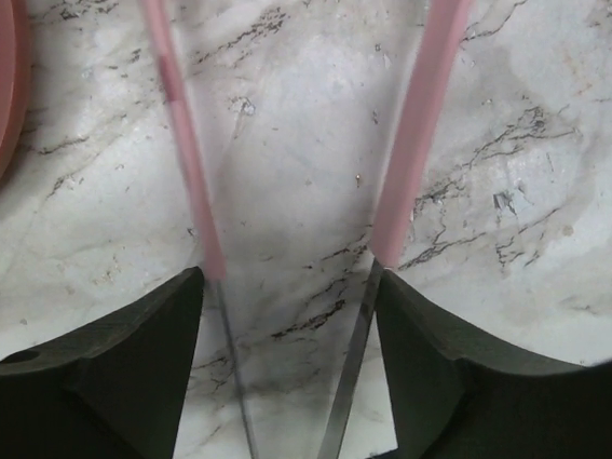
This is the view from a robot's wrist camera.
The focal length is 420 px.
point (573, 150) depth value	15 cm
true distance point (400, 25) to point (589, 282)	12 cm
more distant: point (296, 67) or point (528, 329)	point (528, 329)
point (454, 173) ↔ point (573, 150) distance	4 cm
